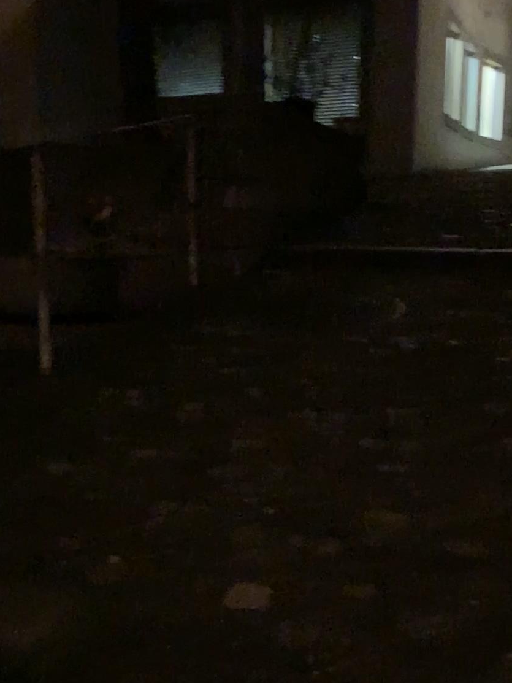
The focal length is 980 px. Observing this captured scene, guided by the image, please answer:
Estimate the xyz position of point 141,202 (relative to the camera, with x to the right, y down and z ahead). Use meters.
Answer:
(-0.58, -0.70, 5.02)

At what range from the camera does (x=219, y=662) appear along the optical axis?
6.19ft

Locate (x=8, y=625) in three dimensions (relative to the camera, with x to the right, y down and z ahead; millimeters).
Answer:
(-515, 591, 2027)

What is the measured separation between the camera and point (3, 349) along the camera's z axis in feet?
13.7

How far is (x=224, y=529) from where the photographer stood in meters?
2.36

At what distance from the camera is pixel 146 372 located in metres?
3.45

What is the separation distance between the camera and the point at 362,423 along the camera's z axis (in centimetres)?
294

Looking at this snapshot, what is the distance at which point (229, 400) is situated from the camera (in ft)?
10.4

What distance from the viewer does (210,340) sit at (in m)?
3.80

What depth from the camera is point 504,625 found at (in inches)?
76.9

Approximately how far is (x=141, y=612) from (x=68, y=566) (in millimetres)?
263

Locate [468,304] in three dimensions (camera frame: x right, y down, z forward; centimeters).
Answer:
(91, -16, 415)

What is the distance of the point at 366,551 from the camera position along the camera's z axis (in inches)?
88.2
